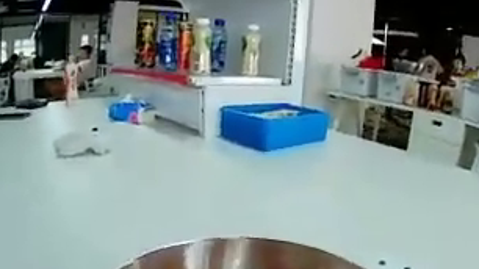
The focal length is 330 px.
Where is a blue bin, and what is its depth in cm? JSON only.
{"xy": [255, 130], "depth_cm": 82.9}
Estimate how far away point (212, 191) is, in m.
0.567
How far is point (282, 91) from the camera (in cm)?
108.1
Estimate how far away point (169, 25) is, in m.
1.077
